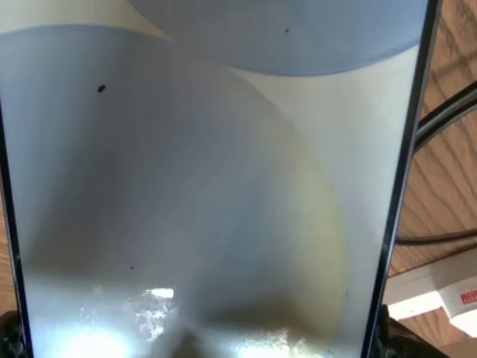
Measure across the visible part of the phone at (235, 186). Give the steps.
True size ~ 7.4 cm
Edges: (1, 186), (403, 186)
Apparent size = 403 - 1 = 402 px
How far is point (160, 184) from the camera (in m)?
0.08
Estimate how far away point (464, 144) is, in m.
0.22
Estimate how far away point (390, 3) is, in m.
0.07
